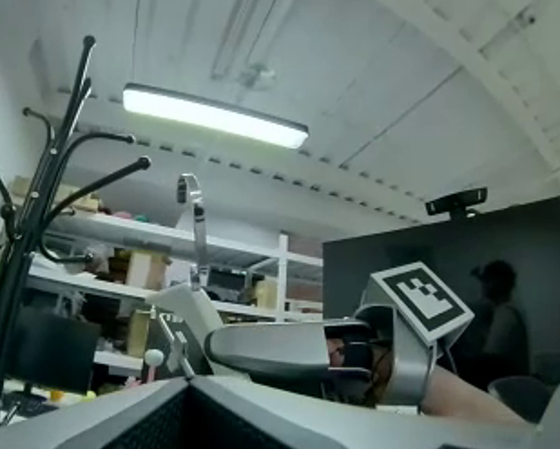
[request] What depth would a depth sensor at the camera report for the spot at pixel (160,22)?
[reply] About 1.41m.
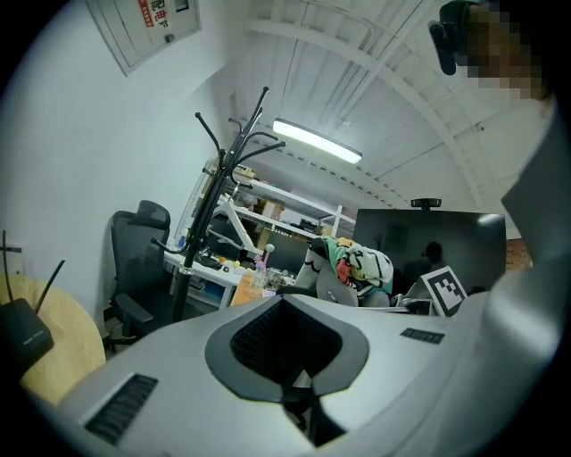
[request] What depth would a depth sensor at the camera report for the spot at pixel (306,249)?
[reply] About 1.47m.
